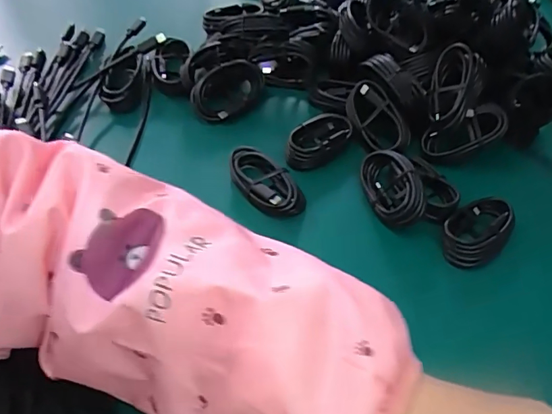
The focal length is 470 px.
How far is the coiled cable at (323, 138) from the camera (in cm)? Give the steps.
Opposite edges: (286, 161), (349, 122)
True size ~ 6.8 cm
Size in the image = sqrt((349 - 286)**2 + (161 - 122)**2) = 74 px
Distance from the camera = focal length * true size / size in the image = 470 * 6.8 / 74 = 43.2 cm
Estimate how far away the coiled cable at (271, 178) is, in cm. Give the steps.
Opposite edges: (230, 157), (305, 209)
True size ~ 7.7 cm
Size in the image = sqrt((305 - 230)**2 + (209 - 157)**2) = 91 px
Distance from the camera = focal length * true size / size in the image = 470 * 7.7 / 91 = 39.8 cm
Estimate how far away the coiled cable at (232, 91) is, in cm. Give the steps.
Opposite edges: (190, 91), (264, 91)
True size ~ 7.1 cm
Size in the image = 264 - 190 = 74 px
Distance from the camera = focal length * true size / size in the image = 470 * 7.1 / 74 = 45.1 cm
